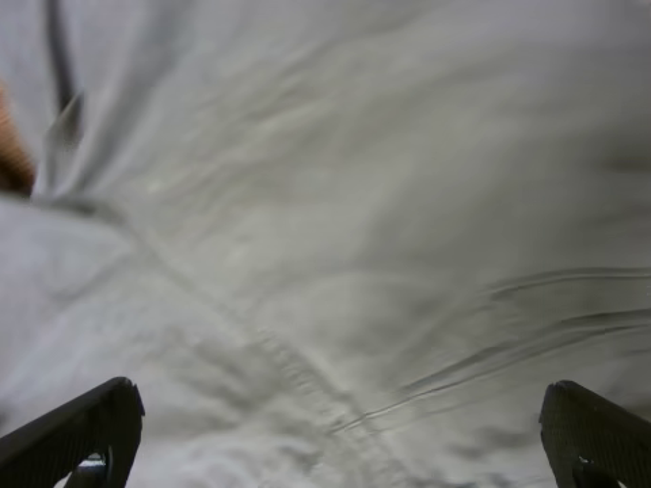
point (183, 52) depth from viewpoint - 24.3cm
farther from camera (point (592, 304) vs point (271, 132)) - Point (271, 132)
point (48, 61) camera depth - 29.2cm
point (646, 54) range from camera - 15.3cm
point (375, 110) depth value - 20.2cm
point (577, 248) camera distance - 17.7cm
